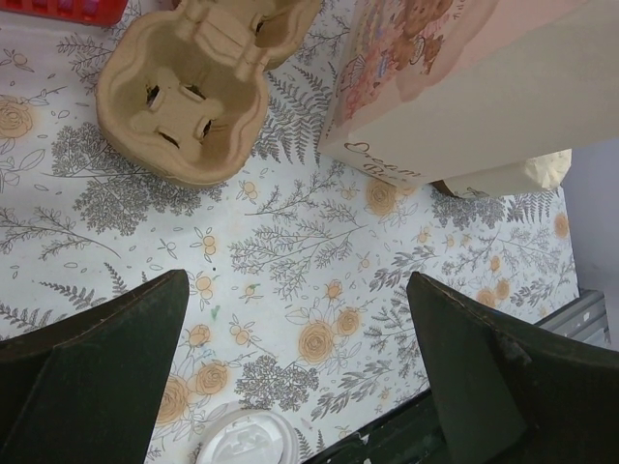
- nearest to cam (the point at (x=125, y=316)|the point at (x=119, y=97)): the point at (x=125, y=316)
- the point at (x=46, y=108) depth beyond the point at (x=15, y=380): 21.2 cm
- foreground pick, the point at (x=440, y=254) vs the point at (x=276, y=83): the point at (x=276, y=83)
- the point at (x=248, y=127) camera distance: 27.5 cm
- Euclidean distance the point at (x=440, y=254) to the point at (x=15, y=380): 45.6 cm
